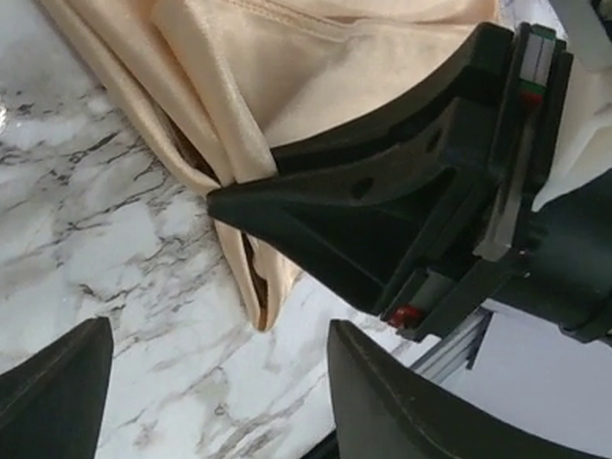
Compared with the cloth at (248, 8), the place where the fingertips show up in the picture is lower.
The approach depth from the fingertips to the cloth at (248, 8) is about 0.137 m.
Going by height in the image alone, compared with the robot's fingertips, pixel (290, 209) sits higher.
